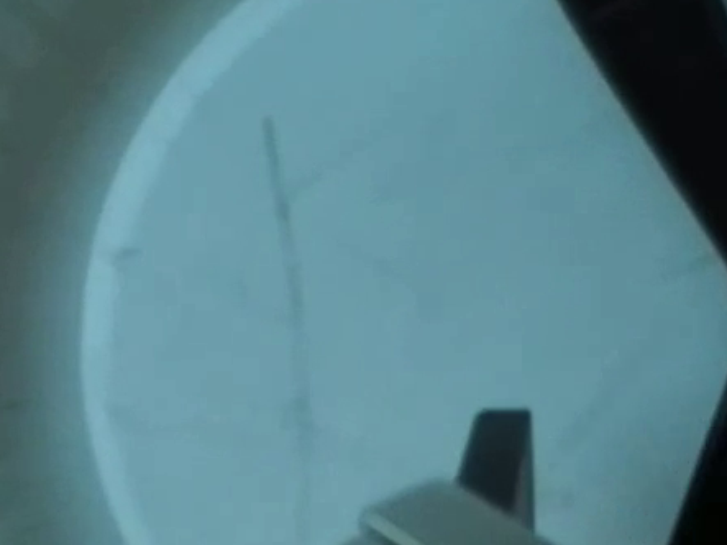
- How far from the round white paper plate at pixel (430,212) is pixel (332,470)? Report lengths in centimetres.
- 4.1 centimetres
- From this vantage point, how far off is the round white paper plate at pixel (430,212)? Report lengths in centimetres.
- 16.6 centimetres
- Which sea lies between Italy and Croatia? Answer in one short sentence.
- The Adriatic Sea lies between Italy and Croatia.
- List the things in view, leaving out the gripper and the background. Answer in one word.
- Plate
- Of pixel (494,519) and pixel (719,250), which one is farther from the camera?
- pixel (719,250)
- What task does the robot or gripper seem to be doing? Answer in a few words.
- Possibly reaching for a plate
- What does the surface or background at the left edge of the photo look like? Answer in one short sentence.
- It is a blurry, dull brownish-grey area.
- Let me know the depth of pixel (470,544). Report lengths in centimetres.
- 11.6 centimetres
